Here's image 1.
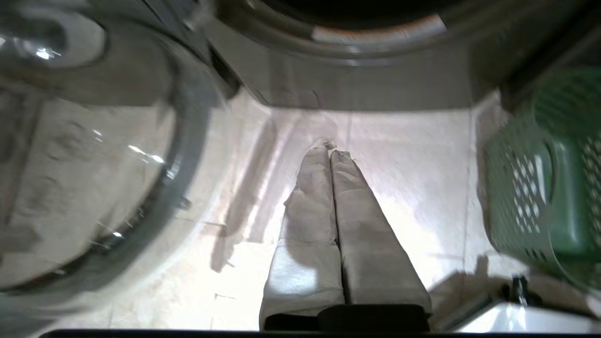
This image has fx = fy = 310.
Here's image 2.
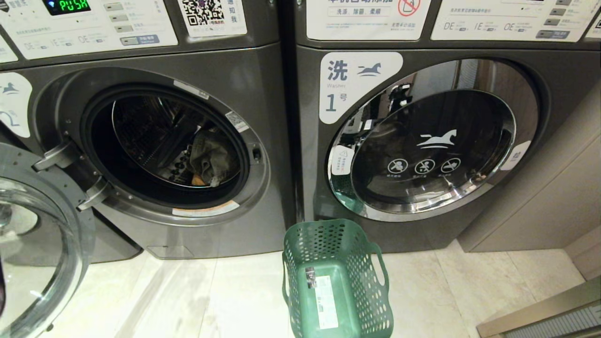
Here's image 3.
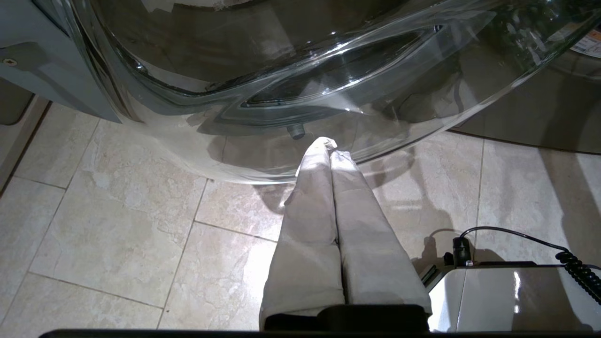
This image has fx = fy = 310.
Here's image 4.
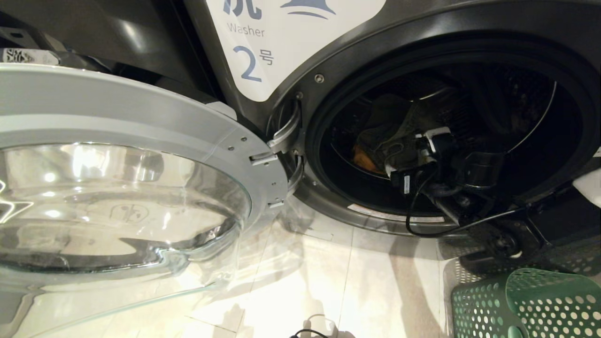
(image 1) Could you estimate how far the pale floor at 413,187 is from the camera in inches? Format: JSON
{"value_in": 32.8}

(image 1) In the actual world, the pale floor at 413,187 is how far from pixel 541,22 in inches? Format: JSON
{"value_in": 17.8}

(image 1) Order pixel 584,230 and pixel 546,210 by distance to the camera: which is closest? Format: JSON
{"value": "pixel 546,210"}

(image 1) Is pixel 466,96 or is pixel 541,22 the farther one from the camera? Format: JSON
{"value": "pixel 466,96"}

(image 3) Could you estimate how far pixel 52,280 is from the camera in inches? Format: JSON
{"value_in": 27.7}

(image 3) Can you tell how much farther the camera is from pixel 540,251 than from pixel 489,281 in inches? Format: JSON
{"value_in": 10.0}

